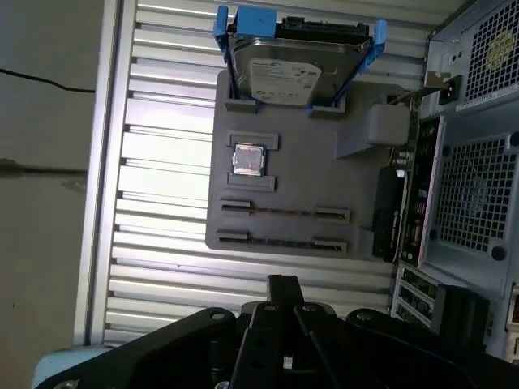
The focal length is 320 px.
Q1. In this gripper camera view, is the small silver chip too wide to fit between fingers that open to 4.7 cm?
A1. No.

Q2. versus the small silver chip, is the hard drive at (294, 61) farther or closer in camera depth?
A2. Closer.

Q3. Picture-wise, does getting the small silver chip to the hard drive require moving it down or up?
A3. Up.

